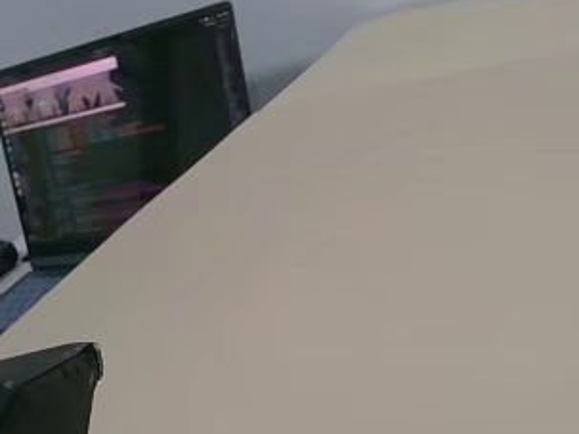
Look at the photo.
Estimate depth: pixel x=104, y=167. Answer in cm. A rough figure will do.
87 cm.

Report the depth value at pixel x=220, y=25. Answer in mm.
779 mm.

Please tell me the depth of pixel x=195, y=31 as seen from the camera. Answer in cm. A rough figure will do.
79 cm.

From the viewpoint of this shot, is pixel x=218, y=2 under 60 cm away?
No.

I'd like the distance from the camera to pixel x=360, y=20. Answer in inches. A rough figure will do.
31 in.

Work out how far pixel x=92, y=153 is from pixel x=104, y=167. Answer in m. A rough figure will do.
0.02 m.

